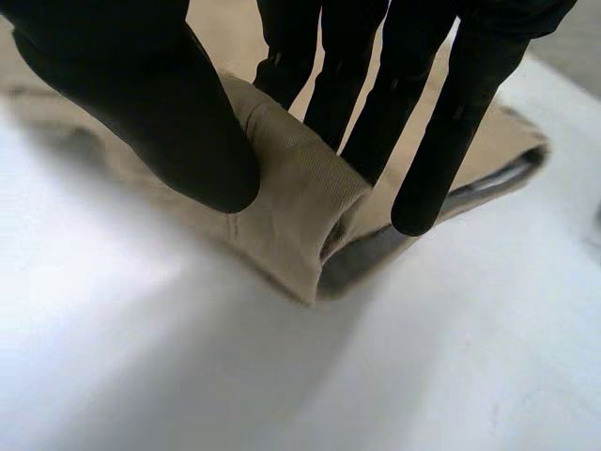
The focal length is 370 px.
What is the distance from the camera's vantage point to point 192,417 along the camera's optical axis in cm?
14.9

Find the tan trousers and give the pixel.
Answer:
[291, 203]

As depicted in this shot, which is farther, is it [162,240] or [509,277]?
[509,277]

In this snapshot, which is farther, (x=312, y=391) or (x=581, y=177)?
(x=581, y=177)

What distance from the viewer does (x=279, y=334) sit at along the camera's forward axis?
181mm

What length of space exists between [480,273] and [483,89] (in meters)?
0.176

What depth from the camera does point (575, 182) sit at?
0.371 metres

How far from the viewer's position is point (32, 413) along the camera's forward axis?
0.136m

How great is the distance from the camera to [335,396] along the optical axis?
173mm

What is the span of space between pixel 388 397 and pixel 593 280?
8.63 inches

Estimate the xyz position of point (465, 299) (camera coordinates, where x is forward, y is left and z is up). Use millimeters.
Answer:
(234, -107, -49)

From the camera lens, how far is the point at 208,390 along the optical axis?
15.7 centimetres

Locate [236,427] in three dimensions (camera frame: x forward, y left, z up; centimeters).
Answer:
(15.2, 2.5, -8.5)

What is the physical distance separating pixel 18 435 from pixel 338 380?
5.04 inches

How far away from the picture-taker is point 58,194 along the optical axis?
0.608ft

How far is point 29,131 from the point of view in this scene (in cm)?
19.8

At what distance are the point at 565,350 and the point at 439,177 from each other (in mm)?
198

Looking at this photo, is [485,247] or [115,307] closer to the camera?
[115,307]
